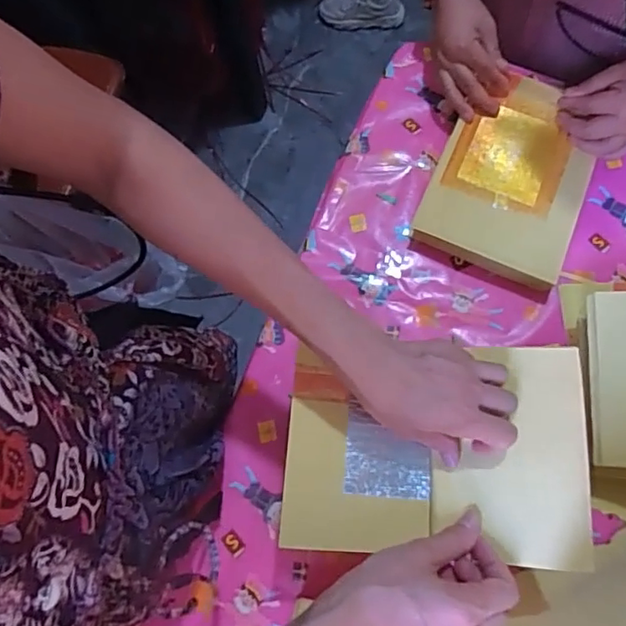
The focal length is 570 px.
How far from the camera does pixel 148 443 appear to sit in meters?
0.445

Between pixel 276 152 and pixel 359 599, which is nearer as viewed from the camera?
pixel 359 599

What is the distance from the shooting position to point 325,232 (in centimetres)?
65.4

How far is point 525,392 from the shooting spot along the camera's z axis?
1.474ft

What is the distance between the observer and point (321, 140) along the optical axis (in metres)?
1.533

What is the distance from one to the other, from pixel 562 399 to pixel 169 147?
34.2cm

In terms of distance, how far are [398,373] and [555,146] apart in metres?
0.376

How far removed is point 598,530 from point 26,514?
52.6cm

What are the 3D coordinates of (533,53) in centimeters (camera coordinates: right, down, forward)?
(28.9, -33.9, 70.8)

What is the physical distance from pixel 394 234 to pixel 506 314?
153 mm

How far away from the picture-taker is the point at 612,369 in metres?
0.526

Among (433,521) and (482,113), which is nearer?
(433,521)

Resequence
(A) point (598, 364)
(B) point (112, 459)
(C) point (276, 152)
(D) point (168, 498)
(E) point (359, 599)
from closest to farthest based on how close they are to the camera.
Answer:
(B) point (112, 459)
(E) point (359, 599)
(D) point (168, 498)
(A) point (598, 364)
(C) point (276, 152)

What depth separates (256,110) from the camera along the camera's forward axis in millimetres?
1547

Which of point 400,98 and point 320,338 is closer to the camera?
point 320,338

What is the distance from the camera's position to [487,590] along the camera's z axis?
402 millimetres

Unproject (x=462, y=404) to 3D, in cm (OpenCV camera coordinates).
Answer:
(10.8, 6.5, 41.0)

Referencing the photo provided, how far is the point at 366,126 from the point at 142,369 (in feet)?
1.306

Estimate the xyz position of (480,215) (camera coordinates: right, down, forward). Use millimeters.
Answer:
(185, -107, 611)

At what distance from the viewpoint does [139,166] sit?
1.133 ft

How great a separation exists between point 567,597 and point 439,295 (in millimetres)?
304

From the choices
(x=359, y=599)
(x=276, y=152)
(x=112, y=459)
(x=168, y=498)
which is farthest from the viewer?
(x=276, y=152)

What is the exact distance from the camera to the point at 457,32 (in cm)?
59.1
